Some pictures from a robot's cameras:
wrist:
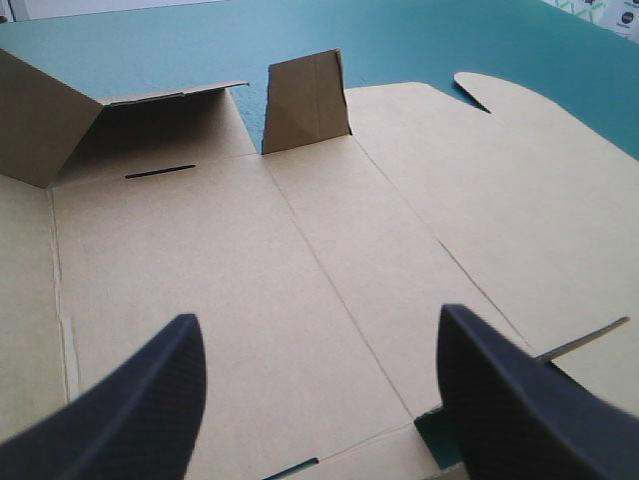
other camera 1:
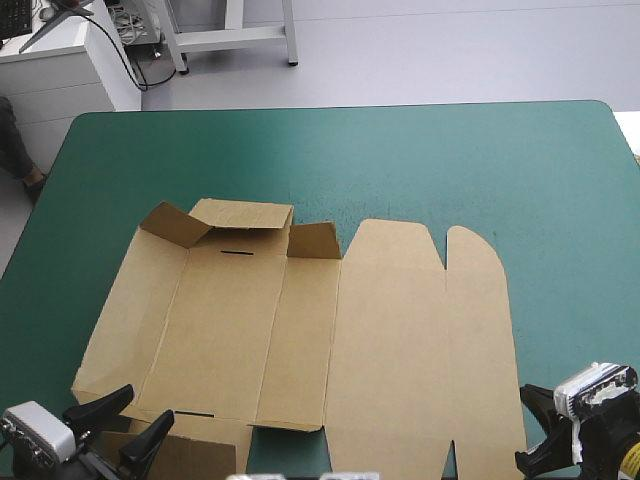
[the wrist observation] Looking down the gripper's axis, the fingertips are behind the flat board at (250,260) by 23.6 cm.
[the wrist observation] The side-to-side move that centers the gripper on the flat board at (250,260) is 4.9 cm to the left.
